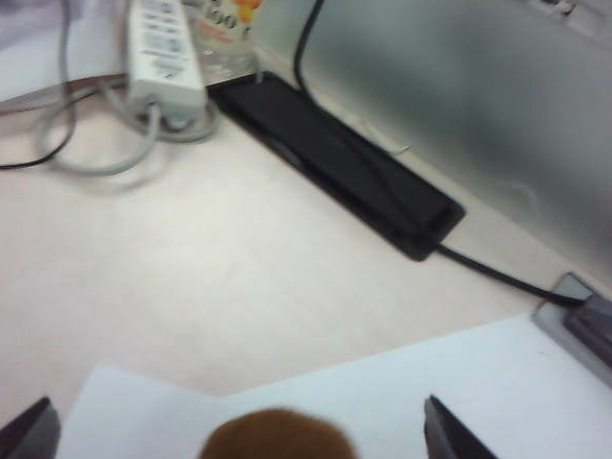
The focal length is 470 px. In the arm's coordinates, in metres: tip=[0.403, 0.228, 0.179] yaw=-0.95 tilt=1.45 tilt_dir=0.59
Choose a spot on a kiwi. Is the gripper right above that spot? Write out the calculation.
Kiwi: at (276, 442)
Going straight down, the gripper lands: below the image
Error right in the image: about 0.024 m
Error up in the image: about 0.021 m
Image right, in the arm's axes = (cos(yaw), sin(yaw)) = (cos(-0.95), sin(-0.95)) = (0.582, -0.813)
Image up, in the arm's axes = (-sin(yaw), cos(yaw)) = (0.813, 0.582)
Move = error right * image right + error up * image up = 0.024 * (0.582, -0.813) + 0.021 * (0.813, 0.582) = (0.031, -0.007) m
Goal = tip + move = (0.403, 0.228) + (0.031, -0.007) = (0.434, 0.221) m
Length of the move = sqrt(0.031^2 + (-0.007)^2) = 0.032 m
Lined up (within 0.02 m)? 0.032 >= 0.02, so no
